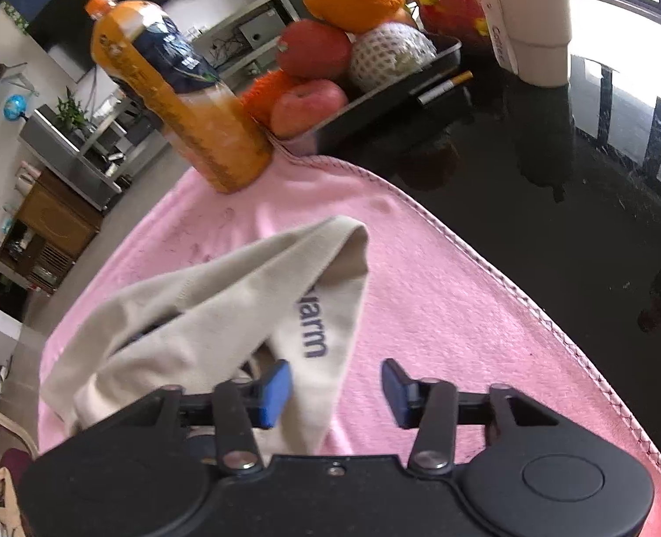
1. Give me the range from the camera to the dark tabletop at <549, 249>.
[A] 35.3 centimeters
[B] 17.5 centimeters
B
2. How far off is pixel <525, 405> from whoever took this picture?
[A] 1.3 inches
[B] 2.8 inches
B
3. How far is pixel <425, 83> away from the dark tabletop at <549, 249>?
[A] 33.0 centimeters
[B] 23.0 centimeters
B
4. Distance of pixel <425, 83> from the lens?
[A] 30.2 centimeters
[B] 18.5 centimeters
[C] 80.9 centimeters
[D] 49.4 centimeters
A
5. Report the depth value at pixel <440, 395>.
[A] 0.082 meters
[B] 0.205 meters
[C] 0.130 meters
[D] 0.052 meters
A
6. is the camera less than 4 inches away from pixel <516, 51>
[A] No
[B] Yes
A
